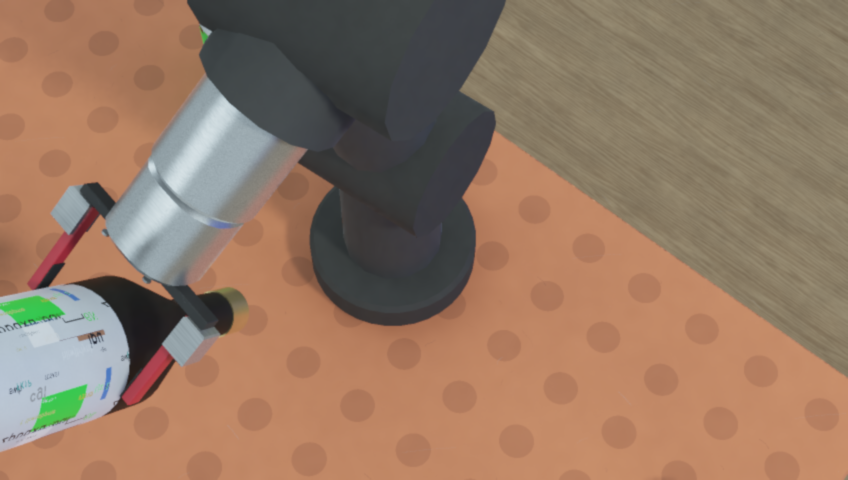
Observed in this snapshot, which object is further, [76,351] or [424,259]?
[424,259]

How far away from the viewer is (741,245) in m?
2.17

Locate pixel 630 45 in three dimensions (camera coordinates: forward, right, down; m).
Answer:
(2.343, 0.346, -0.326)

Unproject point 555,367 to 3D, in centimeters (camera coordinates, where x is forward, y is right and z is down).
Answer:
(114.7, 10.8, 10.5)

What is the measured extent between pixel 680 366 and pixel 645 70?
1.24 metres

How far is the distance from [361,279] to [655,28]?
135.1cm

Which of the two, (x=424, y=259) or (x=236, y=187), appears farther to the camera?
(x=424, y=259)

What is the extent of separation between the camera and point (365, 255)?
1119mm

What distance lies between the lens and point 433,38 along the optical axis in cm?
62.5

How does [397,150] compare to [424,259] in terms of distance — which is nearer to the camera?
[397,150]

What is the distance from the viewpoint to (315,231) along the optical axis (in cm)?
116.3

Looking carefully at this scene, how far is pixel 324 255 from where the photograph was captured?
3.782 ft

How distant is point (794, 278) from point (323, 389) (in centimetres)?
120.6

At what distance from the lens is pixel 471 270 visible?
3.855 ft

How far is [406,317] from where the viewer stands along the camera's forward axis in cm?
114.5

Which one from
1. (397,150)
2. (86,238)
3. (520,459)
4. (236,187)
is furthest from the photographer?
(86,238)

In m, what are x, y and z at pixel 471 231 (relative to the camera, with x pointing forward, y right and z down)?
(1.164, 0.040, -0.007)

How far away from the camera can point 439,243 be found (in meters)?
1.15

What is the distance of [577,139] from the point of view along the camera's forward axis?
2.26 metres

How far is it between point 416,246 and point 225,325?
26.5cm

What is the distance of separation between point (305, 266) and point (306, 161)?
19.5 centimetres

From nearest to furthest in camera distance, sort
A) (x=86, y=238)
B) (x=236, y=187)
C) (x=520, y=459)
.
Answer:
(x=236, y=187), (x=520, y=459), (x=86, y=238)

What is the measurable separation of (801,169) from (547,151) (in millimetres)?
407
